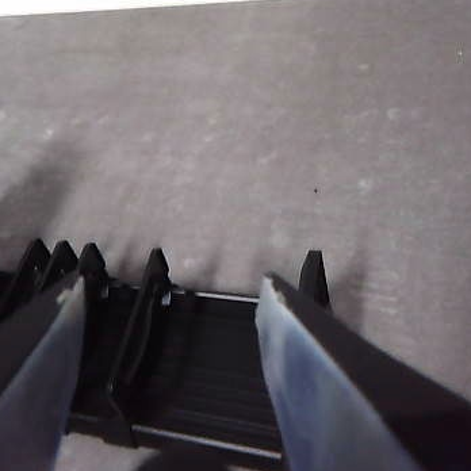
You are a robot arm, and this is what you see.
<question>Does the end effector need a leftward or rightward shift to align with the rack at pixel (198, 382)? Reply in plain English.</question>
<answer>Right, I think.</answer>
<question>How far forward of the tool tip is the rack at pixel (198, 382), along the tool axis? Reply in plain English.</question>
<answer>About 23 cm.</answer>
